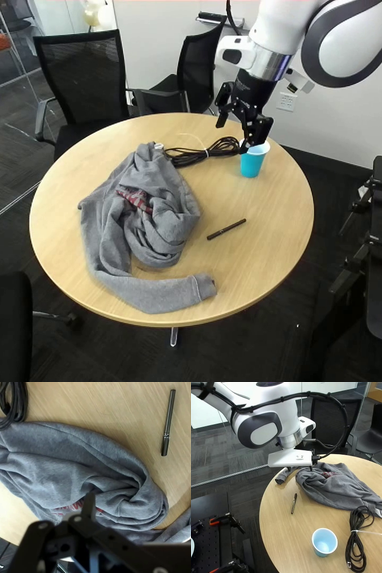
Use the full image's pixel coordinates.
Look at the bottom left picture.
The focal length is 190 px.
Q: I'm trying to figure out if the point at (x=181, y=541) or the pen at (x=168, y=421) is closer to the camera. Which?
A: pen at (x=168, y=421)
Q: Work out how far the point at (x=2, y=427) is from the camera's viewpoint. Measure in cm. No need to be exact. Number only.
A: 43
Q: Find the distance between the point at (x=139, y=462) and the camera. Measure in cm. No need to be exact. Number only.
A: 39
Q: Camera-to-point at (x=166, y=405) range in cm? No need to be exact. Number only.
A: 37
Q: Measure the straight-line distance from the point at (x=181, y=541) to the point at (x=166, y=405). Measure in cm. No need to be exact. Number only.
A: 34
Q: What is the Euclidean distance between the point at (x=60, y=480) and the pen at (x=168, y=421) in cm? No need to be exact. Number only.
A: 26
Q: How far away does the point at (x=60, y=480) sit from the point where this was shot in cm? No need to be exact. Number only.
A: 44
